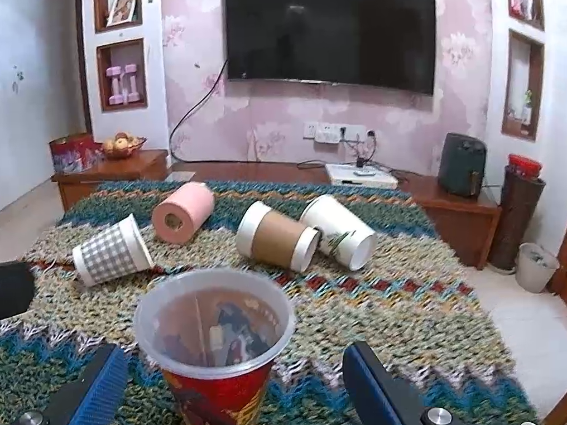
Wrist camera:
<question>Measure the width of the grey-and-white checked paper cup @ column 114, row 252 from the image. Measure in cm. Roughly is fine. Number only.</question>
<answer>6</answer>
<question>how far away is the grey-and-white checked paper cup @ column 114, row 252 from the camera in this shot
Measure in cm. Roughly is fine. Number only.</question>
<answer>37</answer>
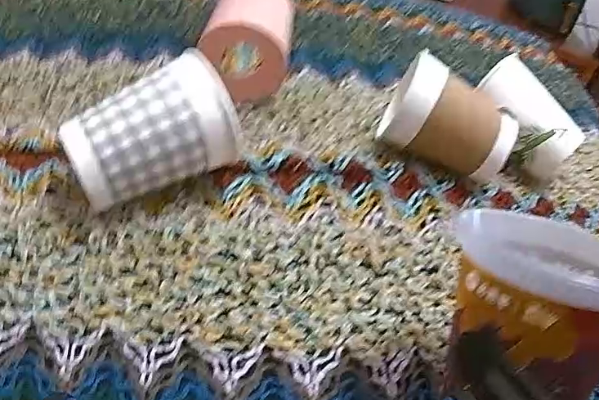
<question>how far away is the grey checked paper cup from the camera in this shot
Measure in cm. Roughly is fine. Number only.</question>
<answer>24</answer>
